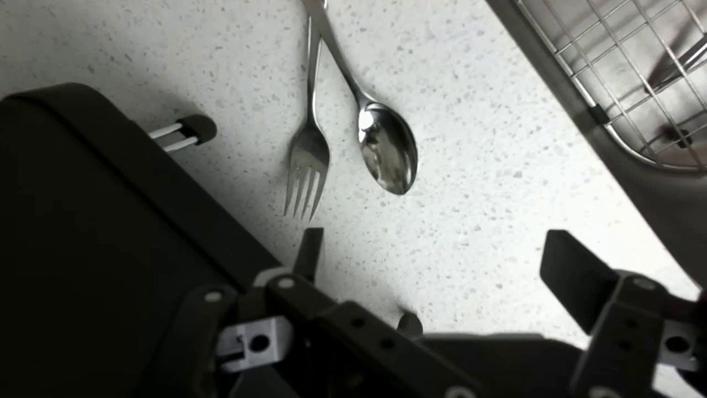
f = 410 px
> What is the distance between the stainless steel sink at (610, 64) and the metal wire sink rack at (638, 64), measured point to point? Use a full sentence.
The distance separating the stainless steel sink at (610, 64) and the metal wire sink rack at (638, 64) is roughly 2.4 cm.
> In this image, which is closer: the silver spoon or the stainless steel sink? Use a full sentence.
For the silver spoon versus the stainless steel sink, closer to the camera is the silver spoon.
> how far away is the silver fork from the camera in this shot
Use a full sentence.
The camera is separated from the silver fork by 25.0 cm.
